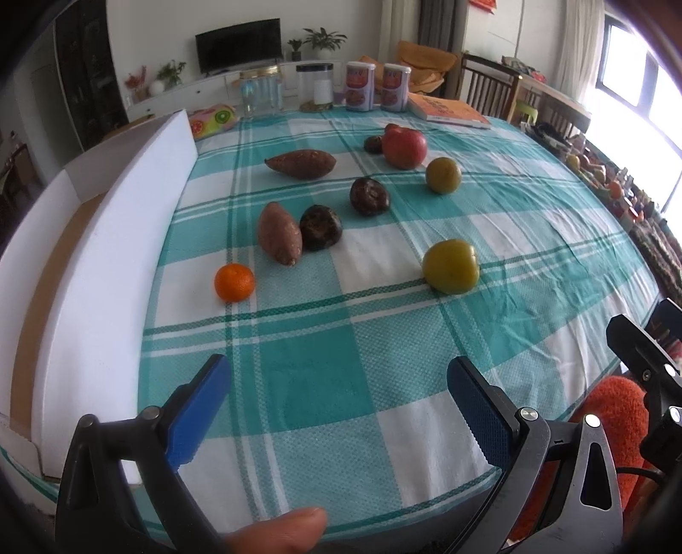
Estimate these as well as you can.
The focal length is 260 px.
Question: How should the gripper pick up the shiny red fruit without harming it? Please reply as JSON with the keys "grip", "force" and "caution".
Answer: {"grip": "close the jaws around opposite sides of the fruit", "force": "gentle but firm", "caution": "avoid squeezing hard or dropping it, as it could bruise or roll away"}

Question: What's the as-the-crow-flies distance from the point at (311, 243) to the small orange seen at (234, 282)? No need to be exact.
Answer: ~80 millimeters

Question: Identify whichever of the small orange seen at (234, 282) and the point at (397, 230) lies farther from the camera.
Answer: the point at (397, 230)

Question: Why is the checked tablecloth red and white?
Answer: It isn't; it's teal and white.

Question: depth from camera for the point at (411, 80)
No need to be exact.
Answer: ~1449 millimeters

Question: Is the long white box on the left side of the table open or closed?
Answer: Open

